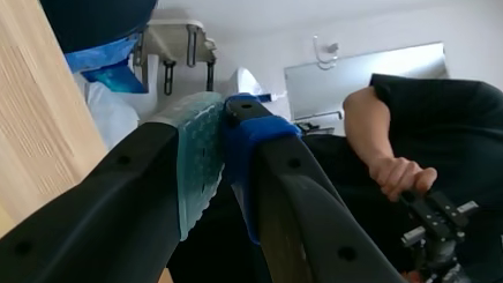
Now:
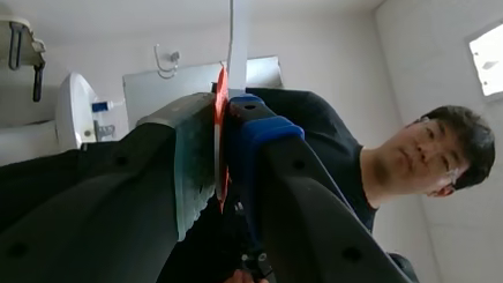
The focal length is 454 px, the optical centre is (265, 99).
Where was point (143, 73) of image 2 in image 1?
[303, 65]
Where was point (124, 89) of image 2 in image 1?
[285, 81]
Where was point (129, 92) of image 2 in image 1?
[291, 84]
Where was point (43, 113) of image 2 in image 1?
hidden
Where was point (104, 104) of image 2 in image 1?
[268, 96]
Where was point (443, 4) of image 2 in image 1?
out of view
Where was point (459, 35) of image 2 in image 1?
out of view
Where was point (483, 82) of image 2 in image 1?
out of view
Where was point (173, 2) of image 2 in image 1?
out of view
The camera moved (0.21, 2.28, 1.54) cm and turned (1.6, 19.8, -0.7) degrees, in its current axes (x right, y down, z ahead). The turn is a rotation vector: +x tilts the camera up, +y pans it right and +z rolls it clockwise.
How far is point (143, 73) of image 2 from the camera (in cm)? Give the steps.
In image 1: (303, 65)
Lens distortion: small
Without the rotation = (303, 65) rotated by (-1.6, -19.8, 0.7) degrees = (144, 76)
Shift in y = 76 - 73 = 3 px, too small to triangulate
Estimated depth ≈ 271.9 cm
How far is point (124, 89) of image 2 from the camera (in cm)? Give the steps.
In image 1: (285, 81)
Lens distortion: small
Without the rotation = (285, 81) rotated by (-1.6, -19.8, 0.7) degrees = (124, 93)
Shift in y = 93 - 89 = 4 px, too small to triangulate
Estimated depth ≈ 266.4 cm
